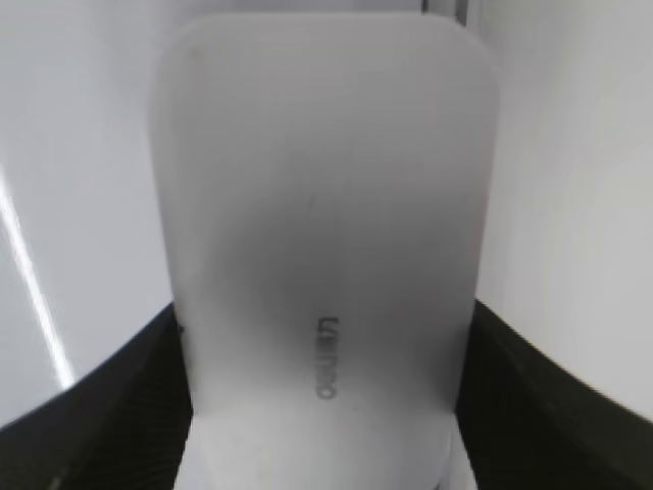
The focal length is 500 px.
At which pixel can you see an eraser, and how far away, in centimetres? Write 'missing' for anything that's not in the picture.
<321, 255>, 10 centimetres
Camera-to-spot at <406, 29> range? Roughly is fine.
approx. 9 centimetres
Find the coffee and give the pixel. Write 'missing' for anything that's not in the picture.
missing
